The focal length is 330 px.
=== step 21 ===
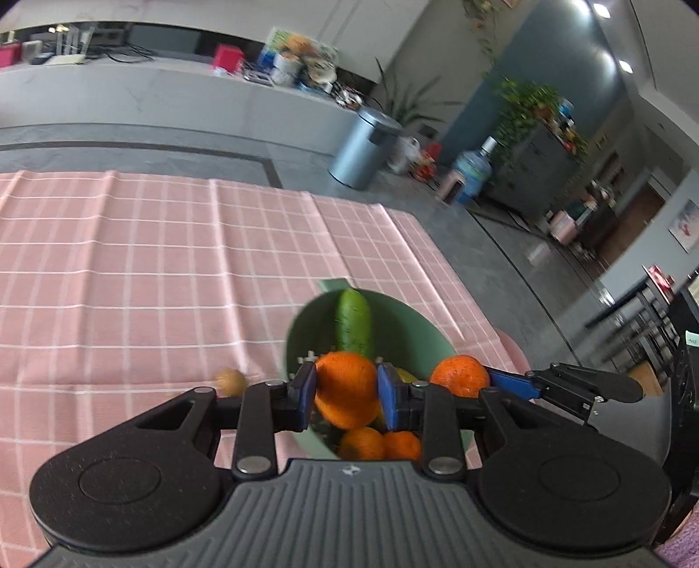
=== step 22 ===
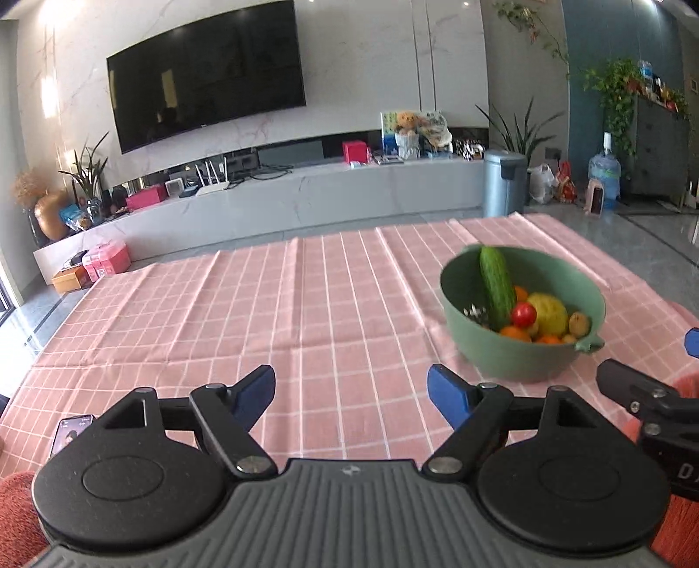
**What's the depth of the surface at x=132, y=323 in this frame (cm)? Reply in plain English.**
Estimated at 47.6 cm.

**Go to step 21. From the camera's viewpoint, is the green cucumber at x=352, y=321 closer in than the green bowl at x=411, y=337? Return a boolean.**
True

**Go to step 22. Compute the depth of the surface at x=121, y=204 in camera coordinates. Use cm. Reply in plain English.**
185.8 cm or so.

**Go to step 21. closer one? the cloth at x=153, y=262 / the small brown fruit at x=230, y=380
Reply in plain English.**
It's the small brown fruit.

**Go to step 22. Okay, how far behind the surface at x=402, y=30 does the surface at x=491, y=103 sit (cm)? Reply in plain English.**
Just about 30.2 cm.

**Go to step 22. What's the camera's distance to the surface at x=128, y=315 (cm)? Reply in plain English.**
Looks like 49.6 cm.

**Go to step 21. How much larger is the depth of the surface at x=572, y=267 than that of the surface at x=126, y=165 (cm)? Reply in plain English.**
226.6 cm more distance.

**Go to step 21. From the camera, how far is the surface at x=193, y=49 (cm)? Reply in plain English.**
Looks like 120.9 cm.

